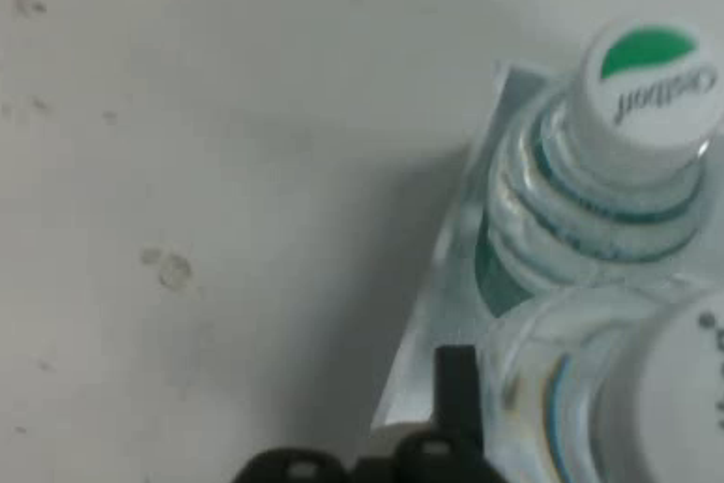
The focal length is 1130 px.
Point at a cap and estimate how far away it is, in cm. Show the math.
Position in the image: (648, 100)
Opposite edges: (600, 172), (689, 30)
Apparent size = sqrt((689 - 600)^2 + (172 - 30)^2) = 168 px
True size ≈ 3.6 cm
Depth = focal length * true size / apparent size = 1130 * 3.6 / 168 = 24.2 cm
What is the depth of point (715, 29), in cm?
44.8
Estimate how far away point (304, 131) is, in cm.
43.3
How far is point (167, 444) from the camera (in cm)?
40.0
